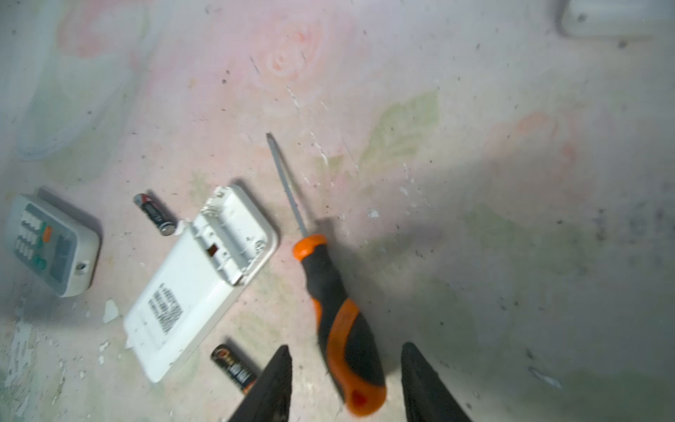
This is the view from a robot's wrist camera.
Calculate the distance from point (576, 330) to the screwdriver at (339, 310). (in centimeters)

They're about 9.9 cm apart.

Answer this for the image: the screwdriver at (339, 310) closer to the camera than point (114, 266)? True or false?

True

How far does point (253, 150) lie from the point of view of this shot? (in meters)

0.160 m, roughly.

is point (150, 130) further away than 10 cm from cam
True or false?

True

